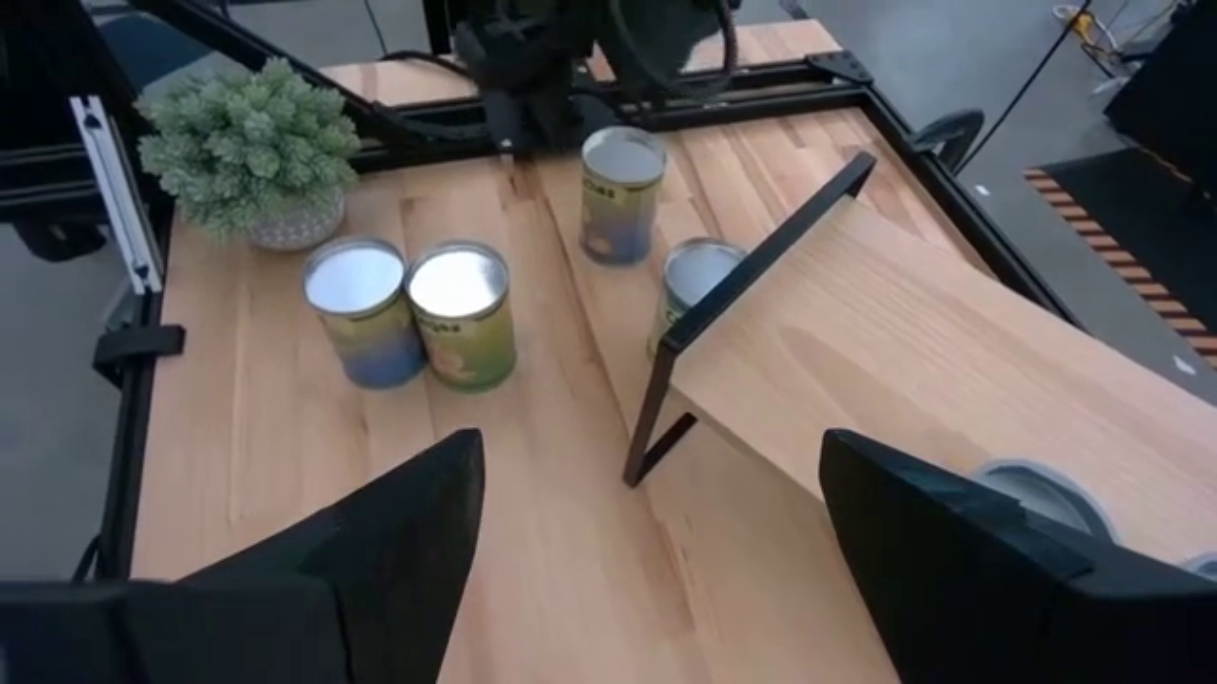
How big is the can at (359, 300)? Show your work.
True span ≈ 11.2 cm
Opposite edges: (347, 237), (378, 388)
Span in pixels = √((378 - 347)² + (388 - 237)²) = 154 px
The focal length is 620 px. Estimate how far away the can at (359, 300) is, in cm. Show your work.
Depth = focal length × true span / span in pixels = 620 × 11.2 / 154 = 45.1 cm
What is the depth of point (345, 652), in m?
0.059
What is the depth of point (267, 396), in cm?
45.8
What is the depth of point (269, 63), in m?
0.452
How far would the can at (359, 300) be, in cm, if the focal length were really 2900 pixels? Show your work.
Depth = focal length × true span / span in pixels = 2900 × 11.2 / 154 = 210.9 cm
